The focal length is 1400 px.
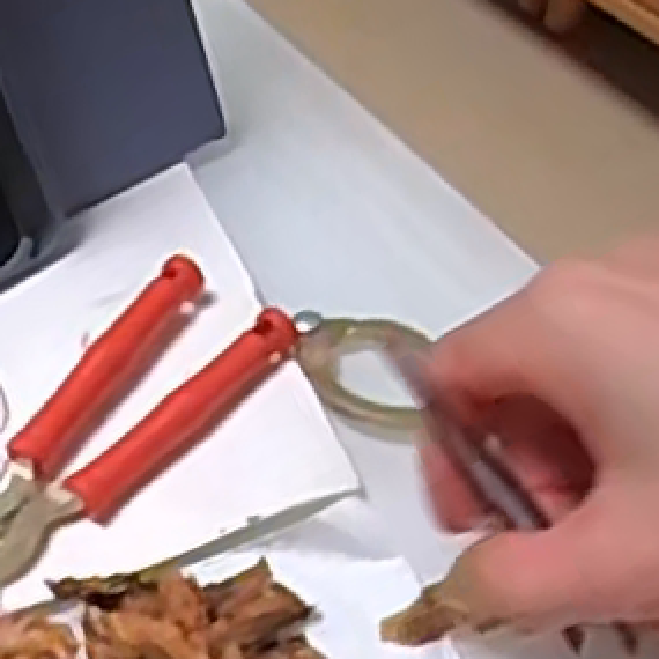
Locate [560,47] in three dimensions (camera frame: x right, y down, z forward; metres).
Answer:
(0.225, -0.275, 1.373)

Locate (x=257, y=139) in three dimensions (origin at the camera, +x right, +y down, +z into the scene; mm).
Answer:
(-23, -62, 457)

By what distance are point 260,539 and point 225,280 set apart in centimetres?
9.1

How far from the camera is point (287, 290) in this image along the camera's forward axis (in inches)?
15.96

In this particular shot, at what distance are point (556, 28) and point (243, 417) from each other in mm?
1058

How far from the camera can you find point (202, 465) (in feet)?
1.174

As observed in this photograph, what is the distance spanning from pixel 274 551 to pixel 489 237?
12.7cm

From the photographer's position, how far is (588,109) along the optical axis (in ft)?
4.525

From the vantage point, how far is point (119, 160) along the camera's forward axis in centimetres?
41.6

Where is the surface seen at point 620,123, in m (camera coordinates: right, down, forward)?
(0.277, -0.196, 1.345)

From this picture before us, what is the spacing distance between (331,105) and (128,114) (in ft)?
0.273

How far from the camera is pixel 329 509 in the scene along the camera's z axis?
336 mm

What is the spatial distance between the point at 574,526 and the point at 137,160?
207 millimetres

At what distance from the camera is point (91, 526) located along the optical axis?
34.4cm

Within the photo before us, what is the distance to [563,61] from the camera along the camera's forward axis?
4.551ft

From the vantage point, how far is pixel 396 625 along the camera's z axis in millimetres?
320

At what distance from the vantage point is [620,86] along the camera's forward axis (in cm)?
132.5

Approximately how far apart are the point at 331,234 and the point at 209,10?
0.414ft
